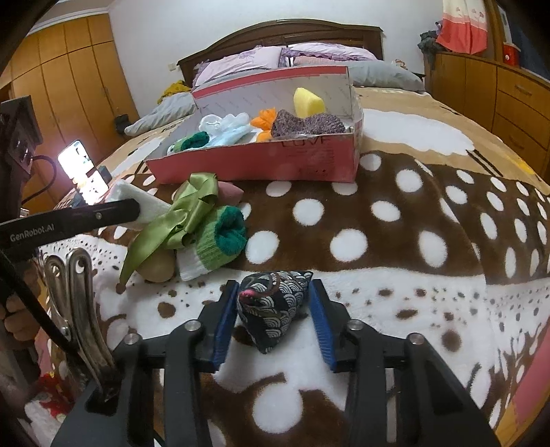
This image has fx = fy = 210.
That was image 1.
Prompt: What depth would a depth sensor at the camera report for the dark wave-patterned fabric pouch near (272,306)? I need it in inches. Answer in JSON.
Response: {"result_in": 3.8}

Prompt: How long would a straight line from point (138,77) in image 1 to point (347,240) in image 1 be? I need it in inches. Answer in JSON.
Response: {"result_in": 121.0}

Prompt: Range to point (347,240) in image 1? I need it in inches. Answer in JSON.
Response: {"result_in": 5.7}

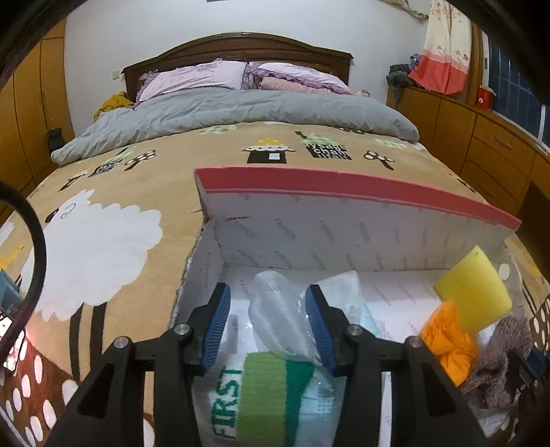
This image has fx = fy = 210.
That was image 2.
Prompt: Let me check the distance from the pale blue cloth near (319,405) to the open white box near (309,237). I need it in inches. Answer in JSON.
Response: {"result_in": 4.1}

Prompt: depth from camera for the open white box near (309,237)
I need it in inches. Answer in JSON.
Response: {"result_in": 5.3}

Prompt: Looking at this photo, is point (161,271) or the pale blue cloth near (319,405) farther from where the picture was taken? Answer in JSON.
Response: {"result": "point (161,271)"}

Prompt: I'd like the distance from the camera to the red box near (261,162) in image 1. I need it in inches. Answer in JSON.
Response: {"result_in": 7.9}

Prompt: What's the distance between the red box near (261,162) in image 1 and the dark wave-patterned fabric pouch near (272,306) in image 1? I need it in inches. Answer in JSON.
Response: {"result_in": 5.8}

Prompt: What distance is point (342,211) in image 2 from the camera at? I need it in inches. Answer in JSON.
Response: {"result_in": 4.6}

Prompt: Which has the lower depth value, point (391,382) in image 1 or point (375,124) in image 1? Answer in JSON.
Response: {"result": "point (391,382) in image 1"}

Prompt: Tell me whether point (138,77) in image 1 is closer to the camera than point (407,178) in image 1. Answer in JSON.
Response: {"result": false}

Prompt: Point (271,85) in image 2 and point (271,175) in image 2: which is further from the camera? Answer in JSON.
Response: {"result": "point (271,85) in image 2"}

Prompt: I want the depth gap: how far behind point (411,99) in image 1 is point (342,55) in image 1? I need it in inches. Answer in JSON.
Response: {"result_in": 22.6}

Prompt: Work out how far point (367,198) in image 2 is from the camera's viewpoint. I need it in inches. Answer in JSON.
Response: {"result_in": 4.2}

